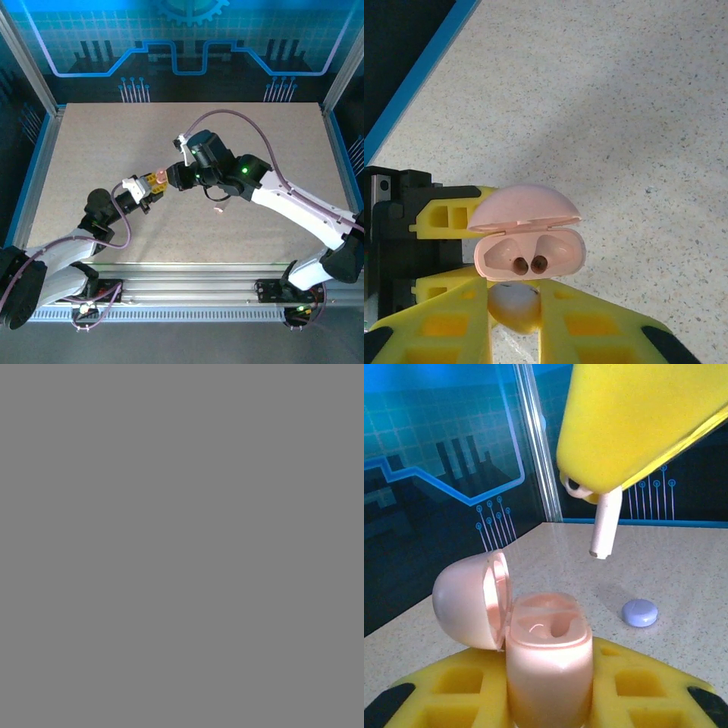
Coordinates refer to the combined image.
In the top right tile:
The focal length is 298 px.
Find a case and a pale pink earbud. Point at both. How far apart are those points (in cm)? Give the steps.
Case: pixel (528, 253), depth ~ 12.7 cm
Pale pink earbud: pixel (513, 310), depth ~ 8.2 cm
Offset in the image plane ~ 0.9 cm
Depth offset = 12.7 - 8.2 = 4.5 cm
Distance = sqrt(offset in the image plane**2 + depth offset**2) = sqrt(0.9**2 + 4.5**2) = 4.6 cm
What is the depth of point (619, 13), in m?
0.434
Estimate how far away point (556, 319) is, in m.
0.066
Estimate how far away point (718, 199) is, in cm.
30.7
